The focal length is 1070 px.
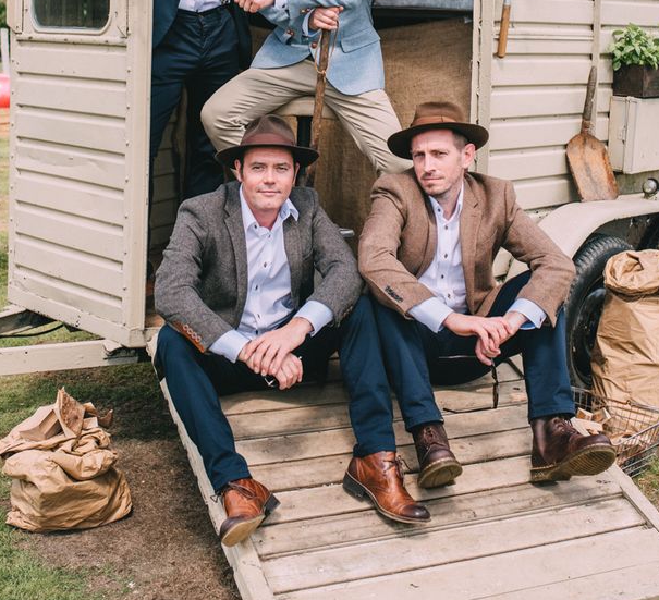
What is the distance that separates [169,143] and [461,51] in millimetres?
2244

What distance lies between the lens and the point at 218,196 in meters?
4.72

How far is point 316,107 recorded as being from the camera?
5378 millimetres

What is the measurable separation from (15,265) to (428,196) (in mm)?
2428

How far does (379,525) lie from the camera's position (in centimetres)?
428

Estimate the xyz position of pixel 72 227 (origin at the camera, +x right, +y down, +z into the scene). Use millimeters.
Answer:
(-1313, -373, 5460)

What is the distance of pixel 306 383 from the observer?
5.20 metres

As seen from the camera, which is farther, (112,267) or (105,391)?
(105,391)

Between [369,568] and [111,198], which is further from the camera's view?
[111,198]

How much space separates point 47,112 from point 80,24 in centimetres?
52

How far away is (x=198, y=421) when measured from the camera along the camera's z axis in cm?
424

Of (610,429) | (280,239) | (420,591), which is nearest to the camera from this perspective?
(420,591)

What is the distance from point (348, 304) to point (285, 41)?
5.46 ft

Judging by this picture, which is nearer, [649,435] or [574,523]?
[574,523]

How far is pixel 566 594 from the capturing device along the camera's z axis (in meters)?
4.05

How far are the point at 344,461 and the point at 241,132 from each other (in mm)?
1893

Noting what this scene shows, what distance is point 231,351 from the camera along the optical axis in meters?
4.31

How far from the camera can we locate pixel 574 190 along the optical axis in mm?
6196

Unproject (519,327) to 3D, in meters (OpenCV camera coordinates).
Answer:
(0.79, 0.11, 4.48)

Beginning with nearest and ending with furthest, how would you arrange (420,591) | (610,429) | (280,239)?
(420,591) → (280,239) → (610,429)

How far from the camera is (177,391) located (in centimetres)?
431

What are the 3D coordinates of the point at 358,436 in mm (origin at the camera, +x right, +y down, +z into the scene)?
(121, 560, 4408)

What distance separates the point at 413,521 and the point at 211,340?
1.07m
